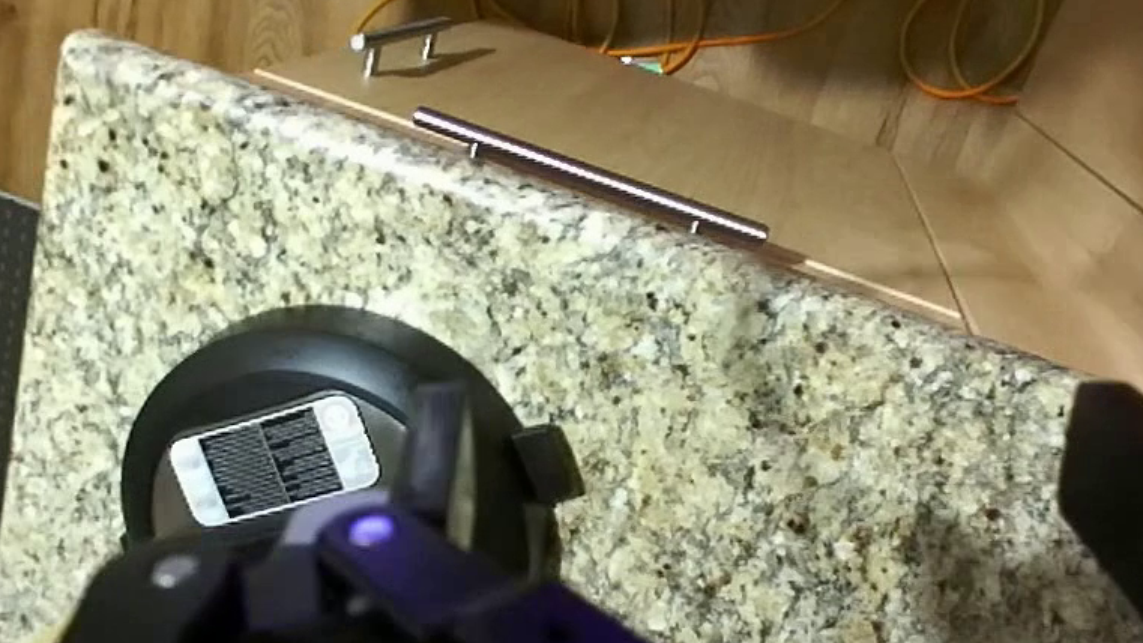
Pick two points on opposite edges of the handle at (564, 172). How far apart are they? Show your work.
Actual span ≈ 20.1 cm
Opposite edges: (412, 120), (765, 242)
Span in pixels = √((765 - 412)² + (242 - 120)²) = 373 px
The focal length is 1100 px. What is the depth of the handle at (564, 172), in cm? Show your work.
Depth = focal length · actual span / span in pixels = 1100 · 20.1 / 373 = 59.3 cm
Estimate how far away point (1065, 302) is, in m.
0.752
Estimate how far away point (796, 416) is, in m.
0.519
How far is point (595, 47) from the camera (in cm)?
133.2
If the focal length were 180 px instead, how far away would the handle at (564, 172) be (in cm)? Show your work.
Depth = focal length · actual span / span in pixels = 180 · 20.1 / 373 = 9.7 cm
